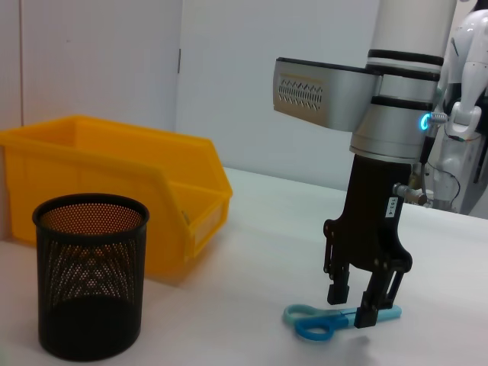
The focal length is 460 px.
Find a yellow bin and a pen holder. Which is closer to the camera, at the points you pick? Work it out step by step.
Yellow bin: pixel (131, 162), depth ≈ 43.2 cm
Pen holder: pixel (75, 247), depth ≈ 31.8 cm
Compare the depths: 31.8 < 43.2
Closer to the camera: pen holder
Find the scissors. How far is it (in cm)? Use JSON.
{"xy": [306, 318], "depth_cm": 41.9}
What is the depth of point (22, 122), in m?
0.506
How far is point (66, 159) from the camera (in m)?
0.450
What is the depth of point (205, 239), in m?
0.491
